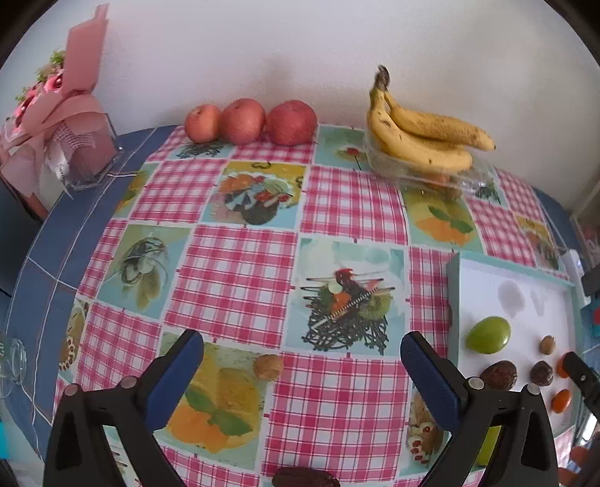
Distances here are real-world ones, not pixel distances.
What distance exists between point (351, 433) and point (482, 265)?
22.6 centimetres

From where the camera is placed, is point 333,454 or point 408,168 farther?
point 408,168

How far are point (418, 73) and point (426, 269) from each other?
31.7cm

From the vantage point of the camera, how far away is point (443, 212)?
0.909 ft

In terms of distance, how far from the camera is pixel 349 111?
36.8 cm

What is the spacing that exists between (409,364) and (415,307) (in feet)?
0.464

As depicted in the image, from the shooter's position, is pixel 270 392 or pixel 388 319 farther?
pixel 388 319

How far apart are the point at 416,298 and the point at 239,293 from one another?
0.586 ft

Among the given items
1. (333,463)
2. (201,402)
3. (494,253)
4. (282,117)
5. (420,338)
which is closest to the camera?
(420,338)

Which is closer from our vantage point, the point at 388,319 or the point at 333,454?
the point at 333,454

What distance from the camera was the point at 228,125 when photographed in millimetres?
324

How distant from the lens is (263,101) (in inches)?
14.71

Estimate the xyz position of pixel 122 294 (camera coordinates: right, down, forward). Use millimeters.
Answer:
(-207, 55, 217)

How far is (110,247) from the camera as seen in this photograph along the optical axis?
0.827 ft

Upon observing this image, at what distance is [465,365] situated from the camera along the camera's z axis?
0.565 feet

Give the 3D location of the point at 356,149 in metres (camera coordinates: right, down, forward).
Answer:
(0.088, -0.149, 0.350)

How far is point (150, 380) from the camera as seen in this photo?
0.059 m

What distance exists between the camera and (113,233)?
0.264m

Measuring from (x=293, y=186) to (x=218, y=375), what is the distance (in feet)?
0.750

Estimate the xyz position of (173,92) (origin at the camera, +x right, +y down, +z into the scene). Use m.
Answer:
(-0.251, -0.310, 0.361)

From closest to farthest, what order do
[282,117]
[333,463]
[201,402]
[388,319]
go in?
1. [333,463]
2. [201,402]
3. [388,319]
4. [282,117]

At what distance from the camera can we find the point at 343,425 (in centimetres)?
15.6

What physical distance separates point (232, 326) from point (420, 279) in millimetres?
197
